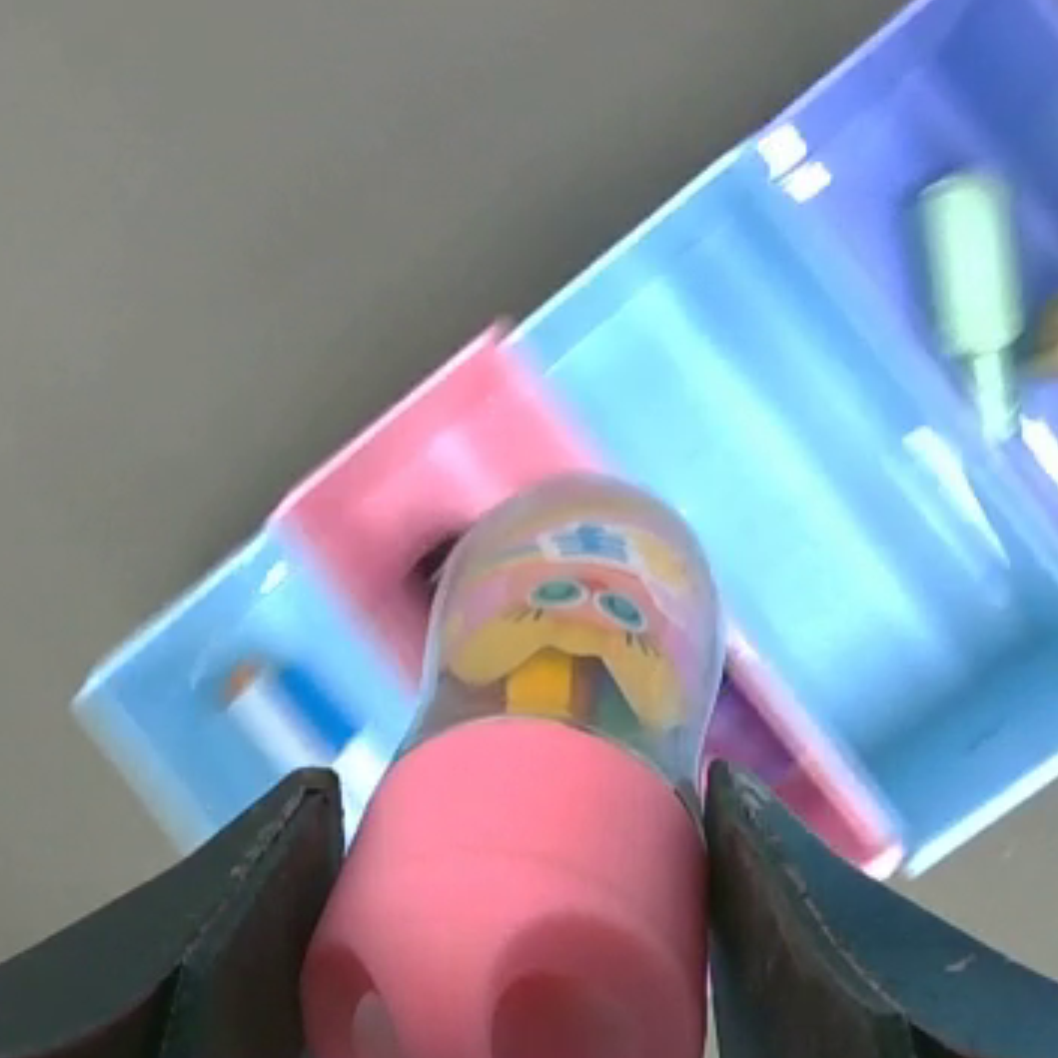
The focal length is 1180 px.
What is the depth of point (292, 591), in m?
0.37
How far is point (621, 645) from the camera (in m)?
0.14
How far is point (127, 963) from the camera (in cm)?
8.5
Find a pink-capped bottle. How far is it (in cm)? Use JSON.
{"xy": [505, 978], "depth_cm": 10.7}
